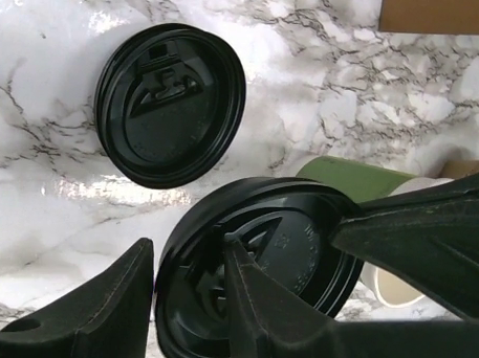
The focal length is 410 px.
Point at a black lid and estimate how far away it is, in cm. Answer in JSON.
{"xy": [172, 85], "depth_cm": 22.9}
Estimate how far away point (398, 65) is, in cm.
34.8
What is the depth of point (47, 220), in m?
0.243
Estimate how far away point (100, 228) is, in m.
0.262
